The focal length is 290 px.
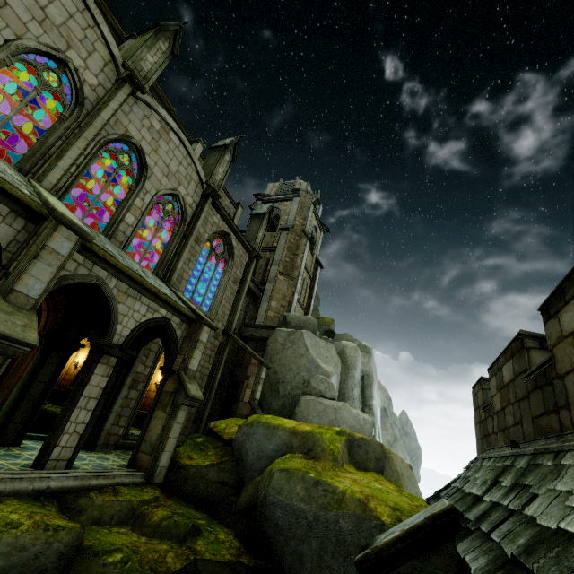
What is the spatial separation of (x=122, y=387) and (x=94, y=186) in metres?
18.2

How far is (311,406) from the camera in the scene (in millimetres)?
15391

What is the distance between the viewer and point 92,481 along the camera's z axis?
7531 mm

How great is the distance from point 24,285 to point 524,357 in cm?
1003

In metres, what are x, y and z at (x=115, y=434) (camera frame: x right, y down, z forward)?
(-7.05, 6.06, 11.78)

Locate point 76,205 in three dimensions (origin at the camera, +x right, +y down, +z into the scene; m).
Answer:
(-16.00, -6.17, 21.83)

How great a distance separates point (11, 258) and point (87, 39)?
9.34 meters

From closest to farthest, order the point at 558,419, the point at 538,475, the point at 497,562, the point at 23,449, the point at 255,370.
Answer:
the point at 497,562
the point at 538,475
the point at 558,419
the point at 23,449
the point at 255,370

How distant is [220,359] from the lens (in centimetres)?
1752

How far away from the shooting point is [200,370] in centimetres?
1653

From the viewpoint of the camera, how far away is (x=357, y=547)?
19.7 feet

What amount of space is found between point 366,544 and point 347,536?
2579 millimetres

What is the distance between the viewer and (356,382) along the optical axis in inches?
857

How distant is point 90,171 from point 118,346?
804 inches

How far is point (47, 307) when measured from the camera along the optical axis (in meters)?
9.55

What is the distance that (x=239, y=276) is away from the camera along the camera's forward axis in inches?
788

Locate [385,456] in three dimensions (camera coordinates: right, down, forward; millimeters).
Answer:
(3561, 6130, 10406)

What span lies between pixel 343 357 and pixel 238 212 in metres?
14.6

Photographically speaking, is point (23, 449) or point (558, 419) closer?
point (558, 419)

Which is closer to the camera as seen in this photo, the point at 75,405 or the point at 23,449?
the point at 75,405

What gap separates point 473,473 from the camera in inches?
253

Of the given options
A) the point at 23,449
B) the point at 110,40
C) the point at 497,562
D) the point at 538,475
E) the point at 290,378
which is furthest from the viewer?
the point at 290,378

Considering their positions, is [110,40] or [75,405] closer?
[75,405]
